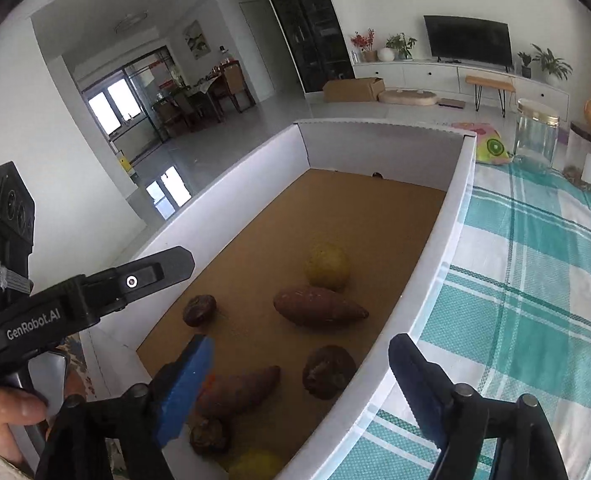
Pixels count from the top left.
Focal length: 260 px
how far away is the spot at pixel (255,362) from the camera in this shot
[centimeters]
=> 24
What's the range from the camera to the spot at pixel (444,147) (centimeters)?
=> 29
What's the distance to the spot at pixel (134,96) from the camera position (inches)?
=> 144
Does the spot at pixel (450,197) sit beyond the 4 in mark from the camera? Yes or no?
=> Yes.
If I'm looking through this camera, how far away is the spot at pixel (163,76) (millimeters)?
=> 3862
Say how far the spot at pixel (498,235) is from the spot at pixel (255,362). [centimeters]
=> 33
